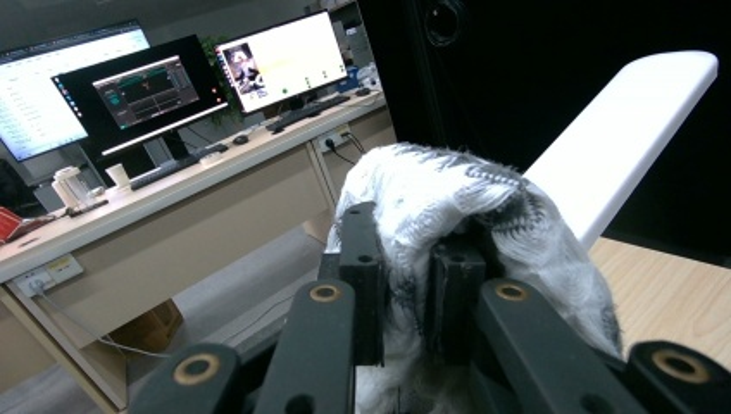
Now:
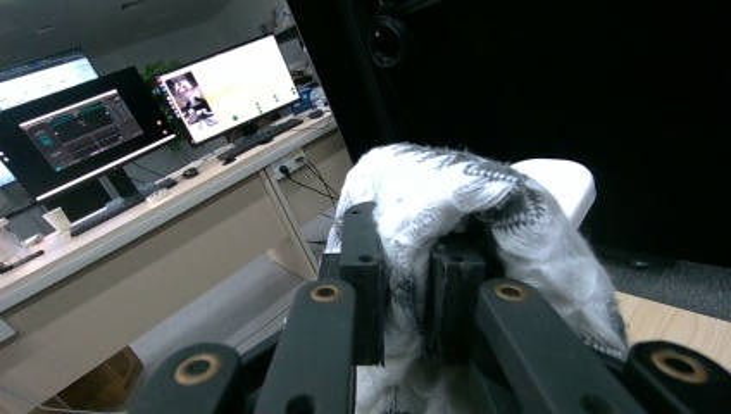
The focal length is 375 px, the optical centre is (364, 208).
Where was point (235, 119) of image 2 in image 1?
[284, 92]
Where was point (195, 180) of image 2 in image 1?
[245, 147]
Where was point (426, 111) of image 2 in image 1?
[476, 93]
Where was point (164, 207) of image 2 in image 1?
[216, 170]
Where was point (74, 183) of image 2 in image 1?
[135, 142]
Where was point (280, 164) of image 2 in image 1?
[326, 138]
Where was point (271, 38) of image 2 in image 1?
[325, 15]
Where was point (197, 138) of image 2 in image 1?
[247, 108]
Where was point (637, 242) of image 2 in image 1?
[684, 236]
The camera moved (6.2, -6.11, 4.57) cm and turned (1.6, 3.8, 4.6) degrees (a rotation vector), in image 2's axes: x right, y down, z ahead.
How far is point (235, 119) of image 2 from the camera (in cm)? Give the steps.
In image 1: (284, 92)
Lens distortion: small
Corrected for the turn = (284, 92) rotated by (-1.6, -3.8, -4.6) degrees = (250, 109)
Disparity in x = 250 - 235 = 15 px
Pixels from centre = 250 - 364 = -114 px
Depth = (focal length · move right - pixels from centre · move ahead) / disparity = (375 · 6.2 - (-114) · 4.57) / 15 = (2325 - (-520.98)) / 15 = 2845.98 / 15 = 189.7 cm
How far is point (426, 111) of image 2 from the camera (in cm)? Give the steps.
In image 1: (476, 93)
Lens distortion: small
Corrected for the turn = (476, 93) rotated by (-1.6, -3.8, -4.6) degrees = (440, 99)
Disparity in x = 440 - 426 = 14 px
Pixels from centre = 440 - 364 = 76 px
Depth = (focal length · move right - pixels from centre · move ahead) / disparity = (375 · 6.2 - 76 · 4.57) / 14 = (2325 - 347.32) / 14 = 1977.68 / 14 = 141.3 cm
